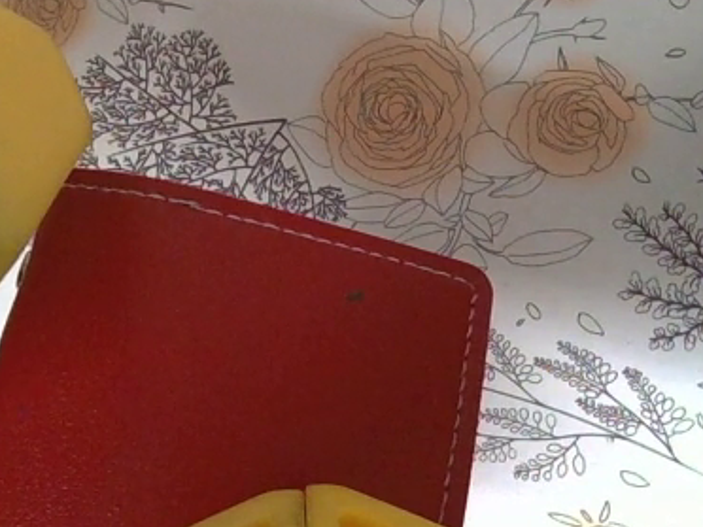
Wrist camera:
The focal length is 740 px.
### From where this photo was taken, how far away is the surface at column 193, row 450 in mm? No need to be exact. Number only.
103

### What is the distance between the camera and the surface at column 560, row 505 in mm? No need to be exact. Number only.
179

### Is distance camera to the surface at column 618, row 340 smaller than 140 mm? Reply YES or NO.
NO

### Tell me how far into the scene the surface at column 424, row 486 sits, measured from the camera. Give it in mm. No need to be exact. Number only.
106

### Find the distance between the surface at column 586, row 210 and the camera. Give it in mm. No need to be exact. Number only.
180

